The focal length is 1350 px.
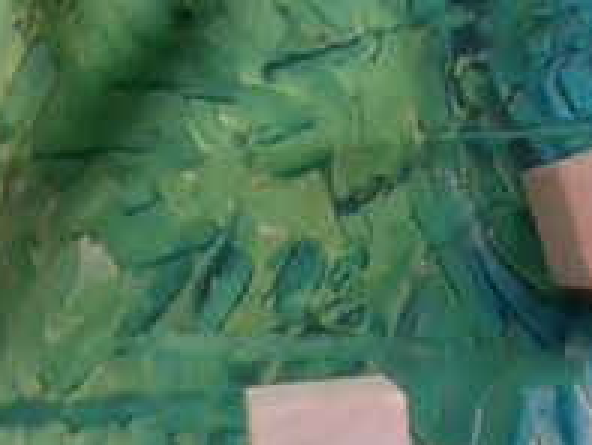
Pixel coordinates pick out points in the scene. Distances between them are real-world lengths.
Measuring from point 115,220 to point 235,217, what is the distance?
0.029 m

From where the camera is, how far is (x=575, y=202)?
0.320m

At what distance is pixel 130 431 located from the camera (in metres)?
0.334

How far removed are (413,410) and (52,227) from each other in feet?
0.327

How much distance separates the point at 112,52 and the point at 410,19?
7.7 centimetres

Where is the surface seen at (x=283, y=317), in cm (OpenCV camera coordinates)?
(-0.3, 2.3, 34.0)

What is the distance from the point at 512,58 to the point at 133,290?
113mm

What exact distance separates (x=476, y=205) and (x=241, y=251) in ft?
0.200

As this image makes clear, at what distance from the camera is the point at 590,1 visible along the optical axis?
351 millimetres

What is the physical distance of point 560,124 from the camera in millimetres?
348

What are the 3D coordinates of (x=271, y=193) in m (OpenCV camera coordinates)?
(-0.006, -0.007, 0.340)

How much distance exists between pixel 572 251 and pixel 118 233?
4.37 inches

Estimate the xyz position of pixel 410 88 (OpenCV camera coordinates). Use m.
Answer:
(0.029, -0.034, 0.343)

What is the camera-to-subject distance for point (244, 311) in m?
0.339

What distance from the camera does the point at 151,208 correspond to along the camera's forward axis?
1.108ft

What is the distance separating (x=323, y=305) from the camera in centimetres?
34.1

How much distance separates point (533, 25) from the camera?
1.142 feet

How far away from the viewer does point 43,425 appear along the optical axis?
0.333 m
